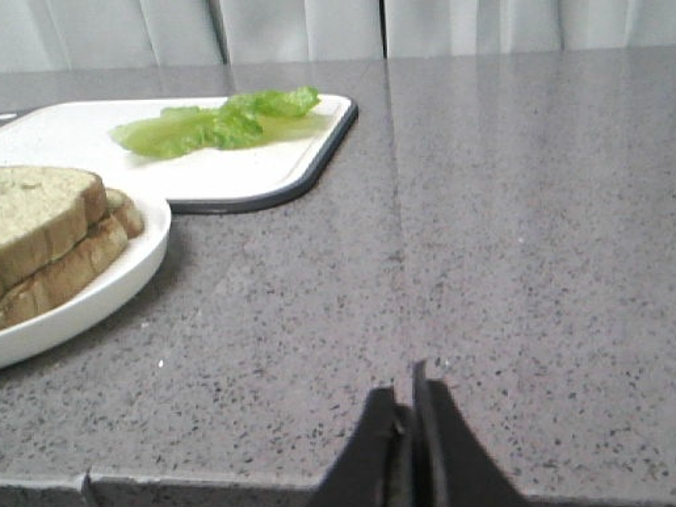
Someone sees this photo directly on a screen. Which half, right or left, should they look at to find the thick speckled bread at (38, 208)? left
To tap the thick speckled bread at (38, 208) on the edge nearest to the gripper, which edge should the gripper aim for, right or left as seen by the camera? right
